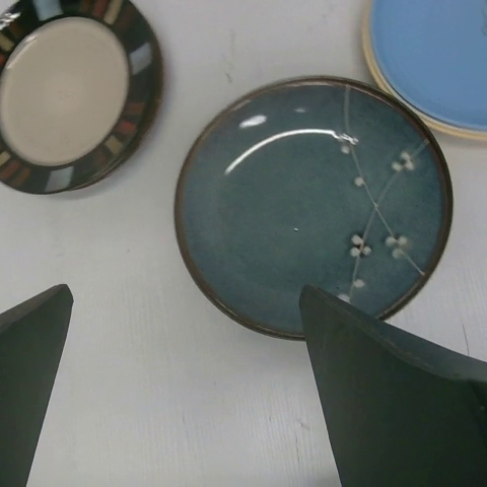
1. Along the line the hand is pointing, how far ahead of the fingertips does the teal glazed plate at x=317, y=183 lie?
18.0 centimeters
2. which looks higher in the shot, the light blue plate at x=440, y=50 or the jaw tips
the light blue plate at x=440, y=50
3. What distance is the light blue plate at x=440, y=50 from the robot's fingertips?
32.1 centimeters
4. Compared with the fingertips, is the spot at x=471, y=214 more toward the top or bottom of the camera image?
top
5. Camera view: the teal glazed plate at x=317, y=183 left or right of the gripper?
right
